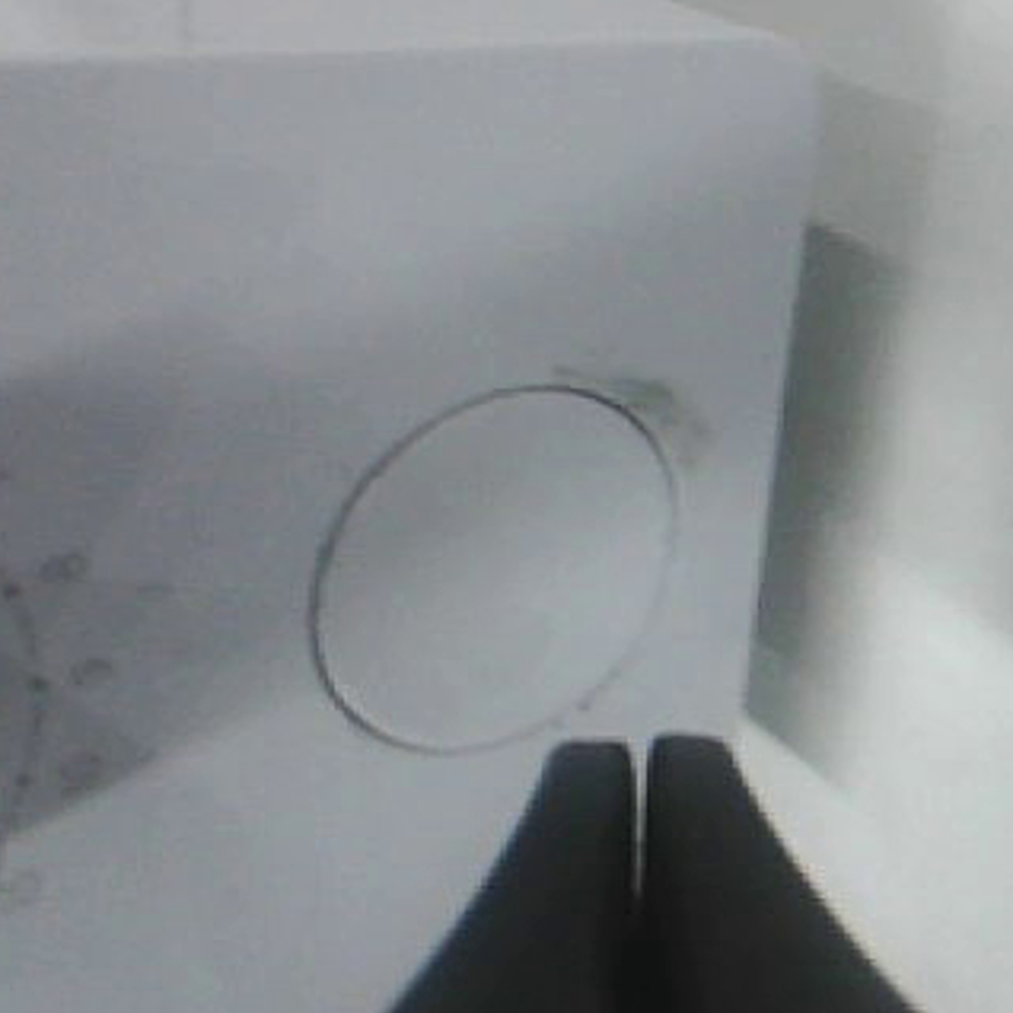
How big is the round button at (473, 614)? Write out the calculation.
Physical size ≈ 3.5 cm
Edge pixels: (405, 751), (586, 389)
Apparent size = √((586 − 405)² + (751 − 389)²) = 405 px
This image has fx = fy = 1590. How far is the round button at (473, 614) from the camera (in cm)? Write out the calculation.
Depth = focal length × physical size / apparent size = 1590 × 3.5 / 405 = 13.7 cm
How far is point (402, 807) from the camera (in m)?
0.140
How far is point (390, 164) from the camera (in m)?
0.119
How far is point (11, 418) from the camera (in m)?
0.110
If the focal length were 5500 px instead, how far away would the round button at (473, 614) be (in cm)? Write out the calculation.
Depth = focal length × physical size / apparent size = 5500 × 3.5 / 405 = 47.5 cm
